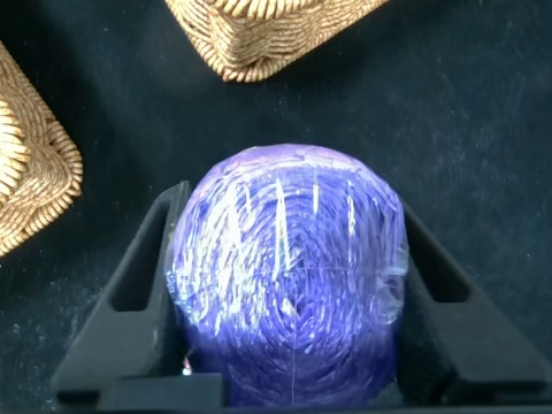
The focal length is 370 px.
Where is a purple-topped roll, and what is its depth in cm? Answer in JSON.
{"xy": [286, 268], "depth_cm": 7.0}
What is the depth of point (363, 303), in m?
0.073
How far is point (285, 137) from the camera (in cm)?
19.9
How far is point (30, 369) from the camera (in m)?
0.182
